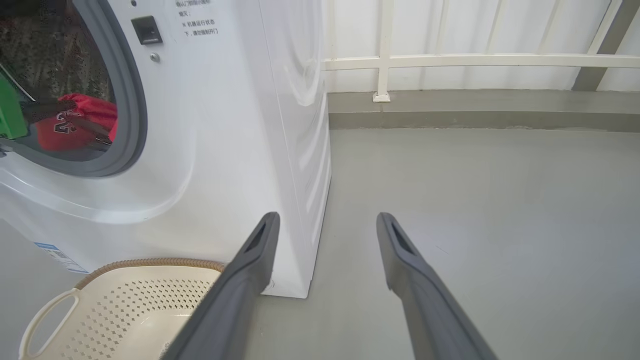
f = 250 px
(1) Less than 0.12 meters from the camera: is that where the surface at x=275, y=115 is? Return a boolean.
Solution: false
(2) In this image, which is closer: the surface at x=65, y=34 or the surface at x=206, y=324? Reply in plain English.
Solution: The surface at x=206, y=324 is nearer.
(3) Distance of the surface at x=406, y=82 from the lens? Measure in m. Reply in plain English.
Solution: 1.126 meters or so.
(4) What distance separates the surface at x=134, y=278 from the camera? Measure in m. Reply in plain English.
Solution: About 0.450 meters.
